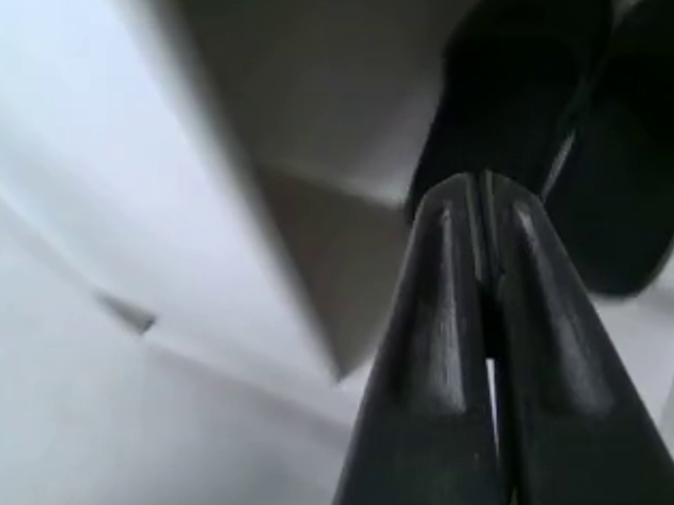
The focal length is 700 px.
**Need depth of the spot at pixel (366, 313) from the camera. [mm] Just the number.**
682

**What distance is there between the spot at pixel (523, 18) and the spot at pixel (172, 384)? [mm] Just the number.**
593

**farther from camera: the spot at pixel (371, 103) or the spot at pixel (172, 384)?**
spot at pixel (172, 384)

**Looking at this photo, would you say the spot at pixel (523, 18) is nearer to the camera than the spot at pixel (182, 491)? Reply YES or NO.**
YES

